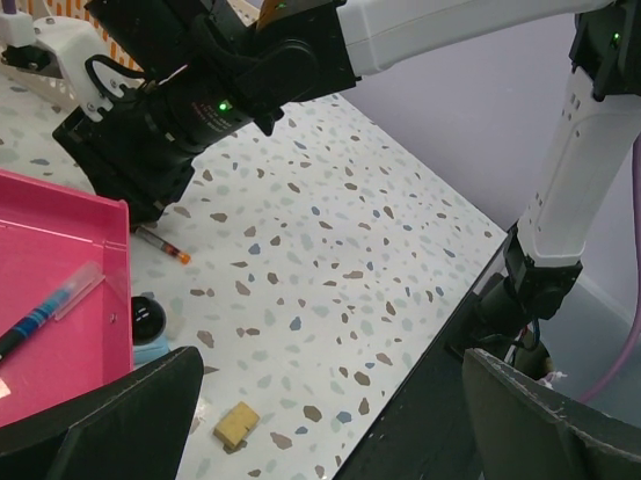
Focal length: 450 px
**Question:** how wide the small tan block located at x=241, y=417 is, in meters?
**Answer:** 0.023 m.

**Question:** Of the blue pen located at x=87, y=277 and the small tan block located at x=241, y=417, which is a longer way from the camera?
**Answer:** The small tan block.

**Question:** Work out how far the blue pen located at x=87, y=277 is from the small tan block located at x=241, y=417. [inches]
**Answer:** 6.5 in.

